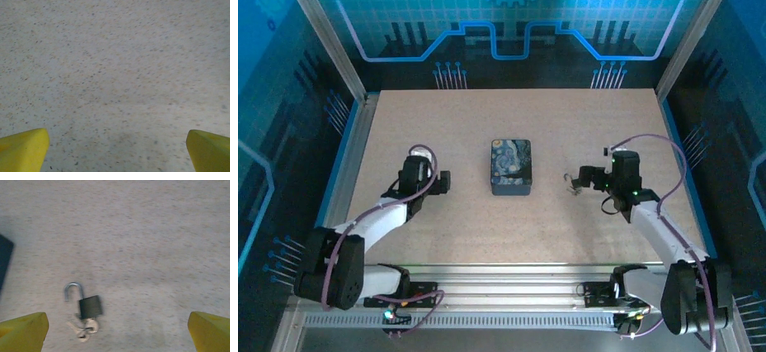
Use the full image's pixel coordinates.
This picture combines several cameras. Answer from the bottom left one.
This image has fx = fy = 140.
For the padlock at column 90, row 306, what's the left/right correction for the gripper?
left 1.4 inches
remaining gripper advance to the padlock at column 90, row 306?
3.4 inches
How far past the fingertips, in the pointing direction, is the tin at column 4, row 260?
6.0 inches
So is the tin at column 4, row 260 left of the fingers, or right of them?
left
